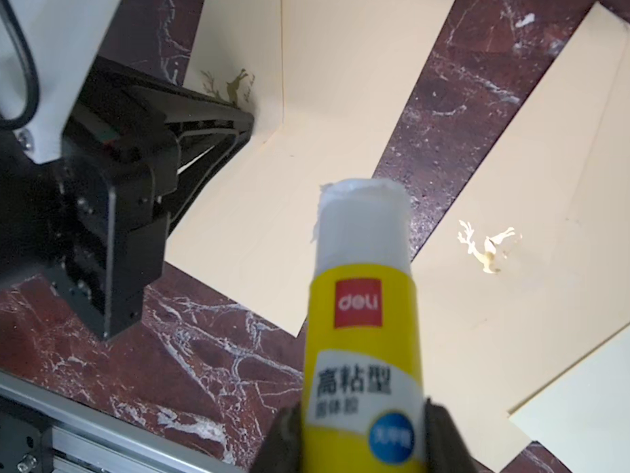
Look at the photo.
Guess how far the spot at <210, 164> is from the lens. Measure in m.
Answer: 0.218 m
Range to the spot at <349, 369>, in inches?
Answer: 3.5 in
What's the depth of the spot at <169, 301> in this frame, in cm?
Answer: 31.0 cm
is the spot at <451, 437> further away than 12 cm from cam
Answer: no
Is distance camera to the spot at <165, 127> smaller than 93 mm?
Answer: no
